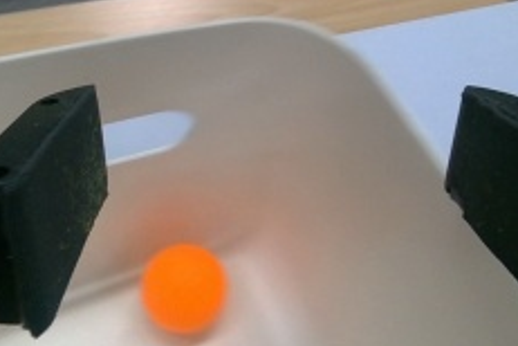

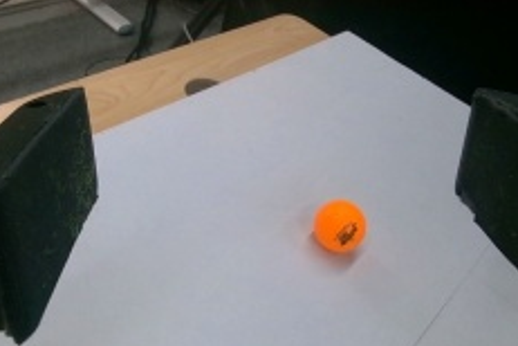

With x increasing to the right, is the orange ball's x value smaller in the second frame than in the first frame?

no

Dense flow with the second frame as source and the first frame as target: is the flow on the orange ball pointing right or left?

left

